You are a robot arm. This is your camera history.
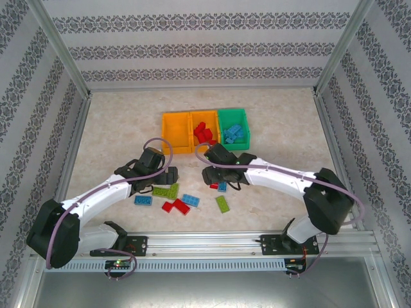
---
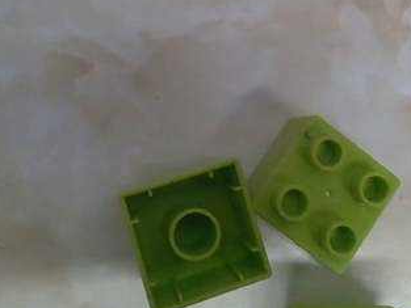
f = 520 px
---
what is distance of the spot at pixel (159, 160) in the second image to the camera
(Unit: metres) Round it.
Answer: 0.15 m
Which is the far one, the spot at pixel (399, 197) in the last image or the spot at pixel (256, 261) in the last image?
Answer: the spot at pixel (399, 197) in the last image
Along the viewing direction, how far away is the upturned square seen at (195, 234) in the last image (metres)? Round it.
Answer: 0.14 m
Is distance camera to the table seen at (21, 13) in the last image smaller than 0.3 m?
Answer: yes
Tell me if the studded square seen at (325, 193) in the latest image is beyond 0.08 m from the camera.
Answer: yes
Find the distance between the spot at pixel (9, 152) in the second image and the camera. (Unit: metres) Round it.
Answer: 0.15 m
